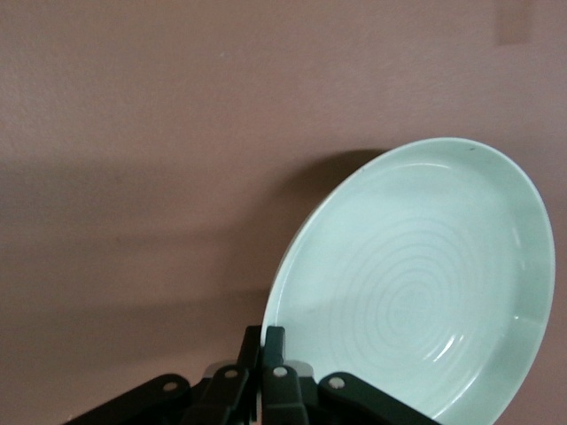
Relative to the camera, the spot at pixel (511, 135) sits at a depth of 20.7 cm.
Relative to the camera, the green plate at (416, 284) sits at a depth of 19.4 cm.
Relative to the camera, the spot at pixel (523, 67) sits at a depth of 19.9 cm.
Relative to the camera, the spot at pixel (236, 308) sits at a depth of 19.8 cm.
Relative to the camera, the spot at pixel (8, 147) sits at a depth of 15.9 cm.
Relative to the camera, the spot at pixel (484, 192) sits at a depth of 18.4 cm.
